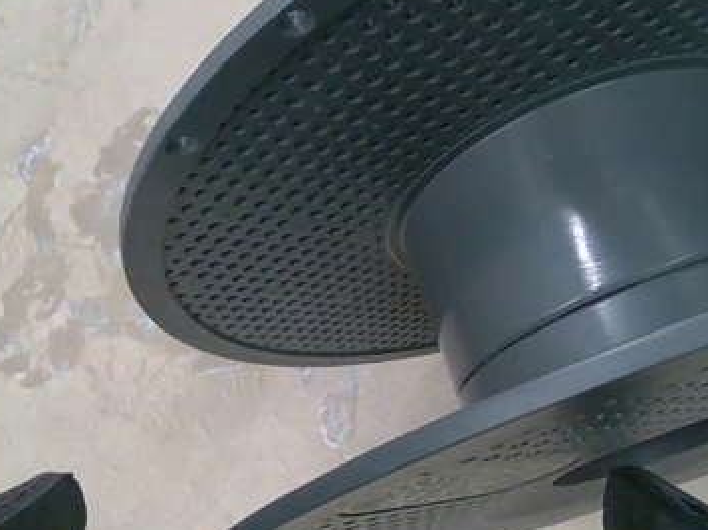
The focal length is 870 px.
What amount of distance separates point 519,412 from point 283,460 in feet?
0.73

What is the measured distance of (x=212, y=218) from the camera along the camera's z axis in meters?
0.15

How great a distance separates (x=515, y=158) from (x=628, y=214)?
0.068ft

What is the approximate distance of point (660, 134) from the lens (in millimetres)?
138

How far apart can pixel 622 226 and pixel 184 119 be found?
6.8 cm

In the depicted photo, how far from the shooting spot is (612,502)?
141mm

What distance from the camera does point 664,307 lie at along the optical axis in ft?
0.42

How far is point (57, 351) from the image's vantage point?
0.35m

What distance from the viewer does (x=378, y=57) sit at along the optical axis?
0.410 ft

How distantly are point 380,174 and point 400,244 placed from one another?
24mm

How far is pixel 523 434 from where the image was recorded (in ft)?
0.34

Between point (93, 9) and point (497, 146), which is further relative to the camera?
point (93, 9)

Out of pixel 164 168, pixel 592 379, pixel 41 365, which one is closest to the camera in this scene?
pixel 592 379

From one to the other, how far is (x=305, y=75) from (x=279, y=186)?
0.079 feet

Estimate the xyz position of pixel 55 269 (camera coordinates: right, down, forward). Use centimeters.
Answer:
(-12.4, 0.2, 36.9)

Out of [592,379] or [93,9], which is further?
[93,9]

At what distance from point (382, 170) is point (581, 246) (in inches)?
1.39

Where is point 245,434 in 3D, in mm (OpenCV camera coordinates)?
(-40, 62, 316)

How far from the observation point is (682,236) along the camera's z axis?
13.2 cm

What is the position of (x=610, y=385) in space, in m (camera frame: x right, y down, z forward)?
(0.029, 0.014, 0.095)

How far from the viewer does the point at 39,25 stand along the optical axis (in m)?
0.41

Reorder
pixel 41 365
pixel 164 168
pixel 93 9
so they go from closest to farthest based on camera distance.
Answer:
pixel 164 168 → pixel 41 365 → pixel 93 9

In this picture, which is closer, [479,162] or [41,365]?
[479,162]
